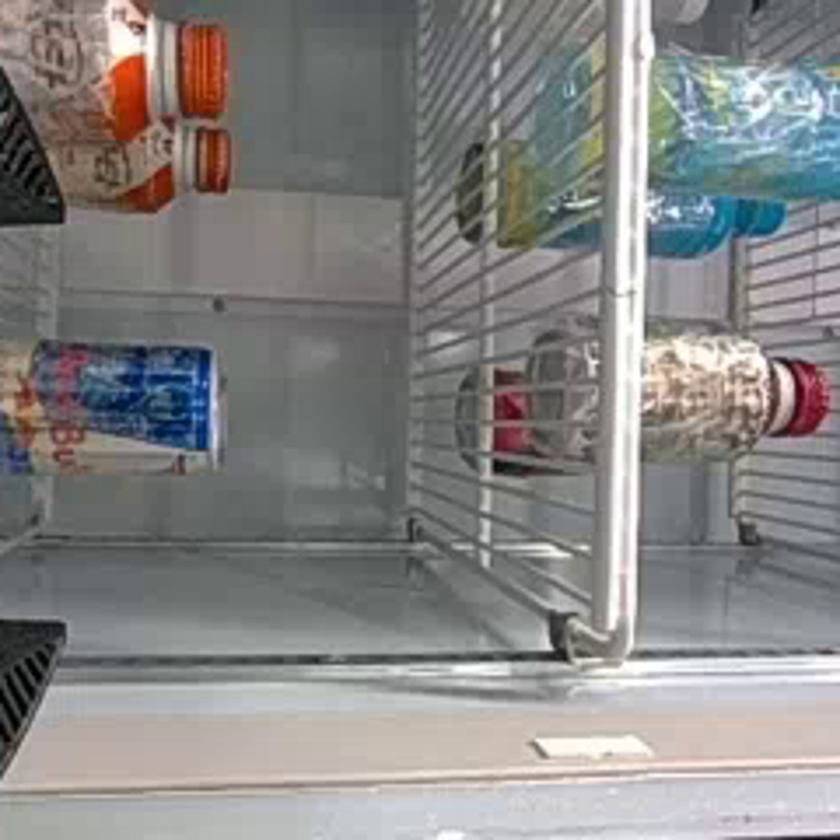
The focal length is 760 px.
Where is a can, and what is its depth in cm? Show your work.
Pixel: (36, 407)
Edge pixels: (32, 474), (35, 341)
Apparent size = √((35 - 32)² + (474 - 341)²) = 133 px
Physical size ≈ 5.2 cm
Distance from the camera = focal length · physical size / apparent size = 760 · 5.2 / 133 = 29.7 cm
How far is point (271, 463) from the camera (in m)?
0.60
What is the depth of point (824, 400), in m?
0.35
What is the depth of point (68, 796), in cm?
20.0
